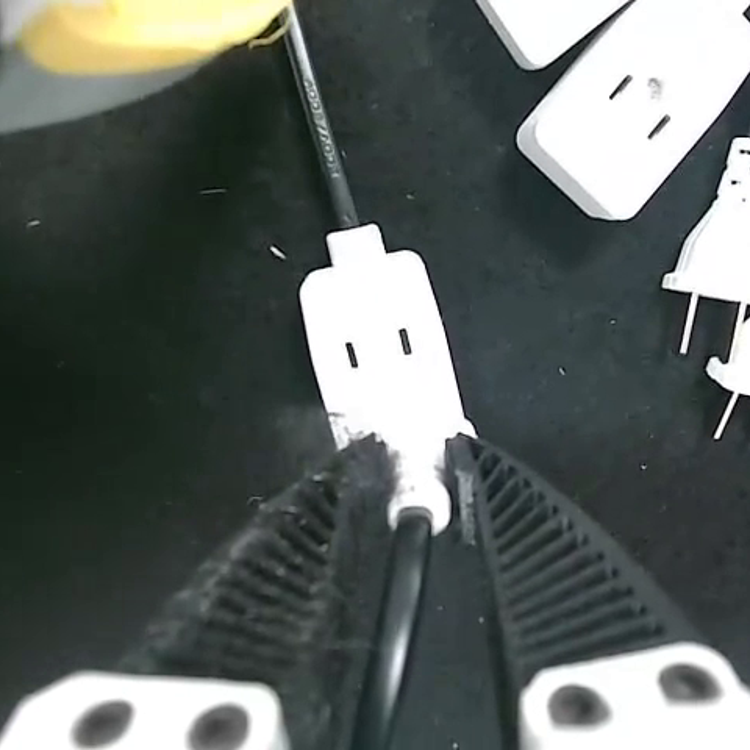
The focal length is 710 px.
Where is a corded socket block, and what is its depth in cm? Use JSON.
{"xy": [639, 97], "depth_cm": 14.7}
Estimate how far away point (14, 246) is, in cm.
15.5
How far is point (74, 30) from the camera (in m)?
0.083
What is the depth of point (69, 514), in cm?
16.9
